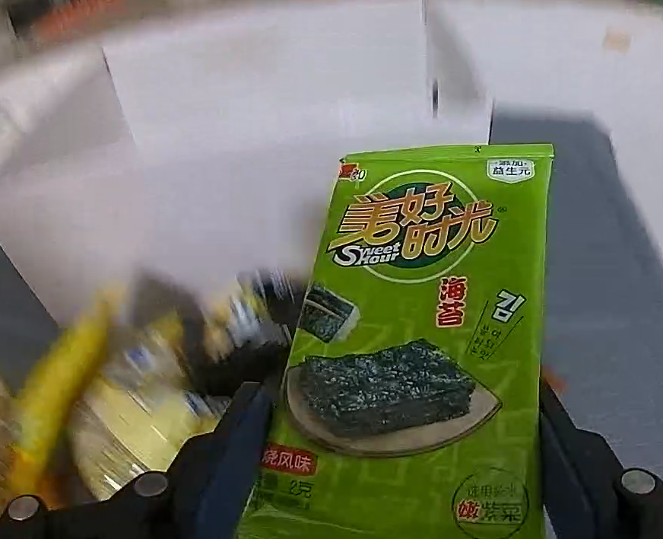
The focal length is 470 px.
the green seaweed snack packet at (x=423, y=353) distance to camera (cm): 11.5
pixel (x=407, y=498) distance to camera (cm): 9.4
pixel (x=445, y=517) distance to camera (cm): 8.9
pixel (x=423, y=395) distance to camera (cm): 10.7
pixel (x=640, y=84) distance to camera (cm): 36.1
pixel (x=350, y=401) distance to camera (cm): 11.2
